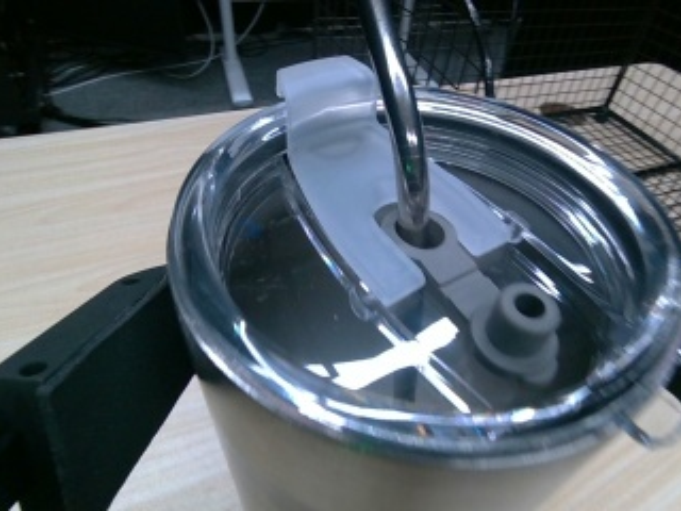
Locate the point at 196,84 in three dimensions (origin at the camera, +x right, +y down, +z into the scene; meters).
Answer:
(-0.529, -0.637, 1.761)

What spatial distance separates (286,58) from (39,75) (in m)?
0.87

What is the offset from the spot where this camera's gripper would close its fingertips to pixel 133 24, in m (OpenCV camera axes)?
(-0.706, -0.777, 1.480)

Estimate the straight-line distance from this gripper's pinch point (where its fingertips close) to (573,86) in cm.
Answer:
51.0

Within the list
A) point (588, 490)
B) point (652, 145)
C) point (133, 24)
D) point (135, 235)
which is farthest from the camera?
point (133, 24)

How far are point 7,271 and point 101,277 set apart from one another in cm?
5.2

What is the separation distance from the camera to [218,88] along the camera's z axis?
5.731 ft

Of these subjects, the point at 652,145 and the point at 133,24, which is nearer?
the point at 652,145

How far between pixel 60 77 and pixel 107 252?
1779mm

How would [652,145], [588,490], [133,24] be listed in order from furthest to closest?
[133,24], [652,145], [588,490]

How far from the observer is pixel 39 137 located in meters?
0.38

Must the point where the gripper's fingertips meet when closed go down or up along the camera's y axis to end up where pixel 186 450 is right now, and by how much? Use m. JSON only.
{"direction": "down", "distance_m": 0.080}

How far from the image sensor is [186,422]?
22.2 cm

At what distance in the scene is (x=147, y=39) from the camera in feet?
5.31

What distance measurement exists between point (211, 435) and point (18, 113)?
5.187ft

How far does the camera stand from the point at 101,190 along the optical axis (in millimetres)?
337

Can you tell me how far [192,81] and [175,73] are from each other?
0.329 feet

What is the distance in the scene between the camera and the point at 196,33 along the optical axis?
1.95 metres

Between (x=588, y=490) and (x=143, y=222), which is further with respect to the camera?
(x=143, y=222)

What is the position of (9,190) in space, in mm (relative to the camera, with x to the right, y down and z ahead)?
(-223, -44, 331)

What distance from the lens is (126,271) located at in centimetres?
28.6

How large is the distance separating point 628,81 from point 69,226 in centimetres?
60.1

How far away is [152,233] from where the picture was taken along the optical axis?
0.31 m

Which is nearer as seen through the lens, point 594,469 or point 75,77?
point 594,469

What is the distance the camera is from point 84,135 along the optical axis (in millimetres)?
385

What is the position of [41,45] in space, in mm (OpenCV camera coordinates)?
(-1041, -734, 1700)

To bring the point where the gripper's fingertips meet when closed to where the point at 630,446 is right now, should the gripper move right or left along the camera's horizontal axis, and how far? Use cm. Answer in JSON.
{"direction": "right", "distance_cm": 12.5}
